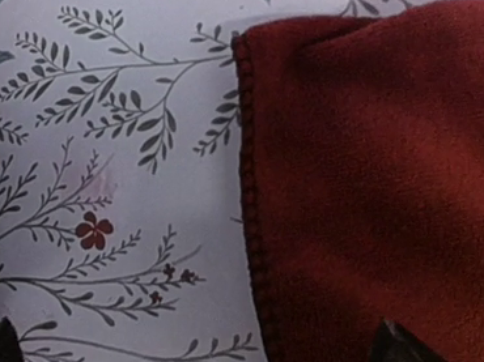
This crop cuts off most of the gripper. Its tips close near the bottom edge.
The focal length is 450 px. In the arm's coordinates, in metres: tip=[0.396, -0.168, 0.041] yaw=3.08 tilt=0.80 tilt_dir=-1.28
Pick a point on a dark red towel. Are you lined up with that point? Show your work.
Dark red towel: pixel (428, 152)
Where the gripper would land if it went straight down: (235, 328)
Offset right in the picture ≈ 0.058 m
Offset up in the picture ≈ 0.047 m
Picture right, in the arm's axes = (cos(yaw), sin(yaw)) = (cos(3.08), sin(3.08)) = (-0.998, 0.062)
Picture up, in the arm's axes = (-sin(yaw), cos(yaw)) = (-0.062, -0.998)
Move = offset right · picture right + offset up · picture up = 0.058 · (-0.998, 0.062) + 0.047 · (-0.062, -0.998) = (-0.061, -0.043) m
New position = tip + move = (0.396, -0.168) + (-0.061, -0.043) = (0.335, -0.211) m
Length of the move = √((-0.061)² + (-0.043)²) = 0.075 m
Lined up (within 0.02 m)? 0.075 ≥ 0.02, so no
